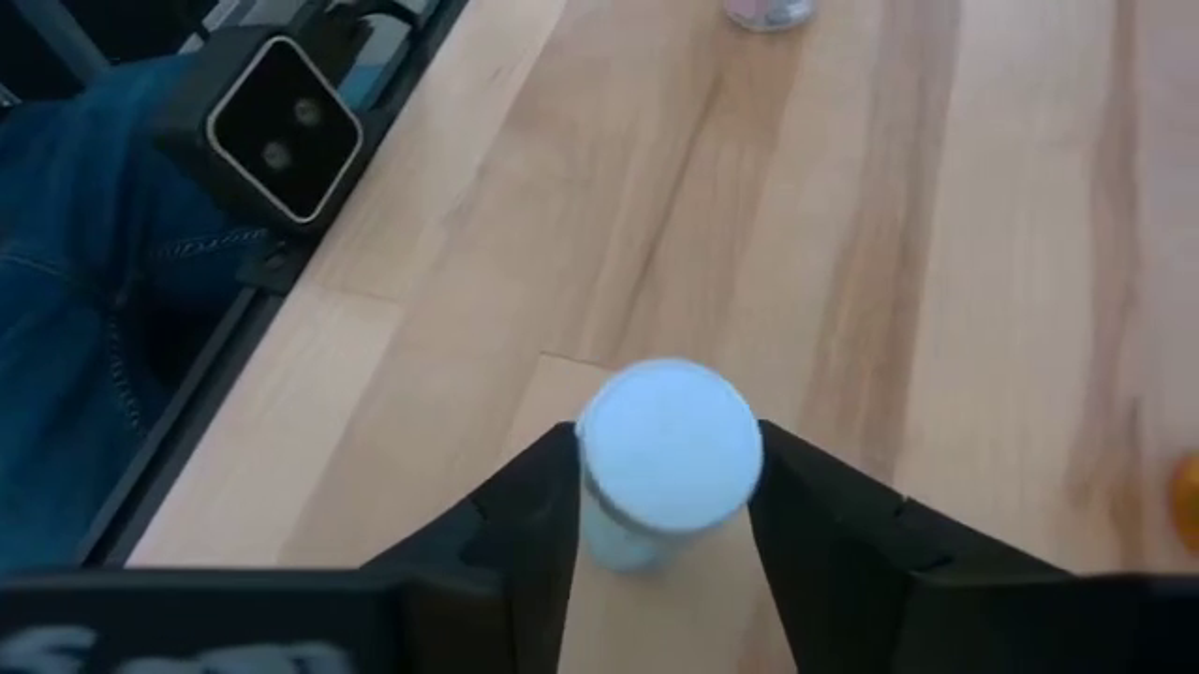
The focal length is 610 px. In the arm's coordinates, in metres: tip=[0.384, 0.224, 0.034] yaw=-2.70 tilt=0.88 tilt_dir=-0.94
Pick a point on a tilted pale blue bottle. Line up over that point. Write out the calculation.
Tilted pale blue bottle: at (660, 459)
Spot straight below the gripper: (660, 442)
Error right in the image ~ 0.003 m
Error up in the image ~ -0.010 m
Image right, in the arm's axes = (cos(yaw), sin(yaw)) = (cos(-2.70), sin(-2.70)) = (-0.904, -0.427)
Image up, in the arm's axes = (-sin(yaw), cos(yaw)) = (0.427, -0.904)
Move = error right * image right + error up * image up = 0.003 * (-0.904, -0.427) + (-0.010) * (0.427, -0.904) = (-0.007, 0.008) m
New position = tip + move = (0.384, 0.224) + (-0.007, 0.008) = (0.377, 0.232) m
Distance to move = sqrt((-0.007)**2 + 0.008**2) = 0.011 m
Lined up before the move (within 0.02 m)? 0.011 < 0.02, so yes
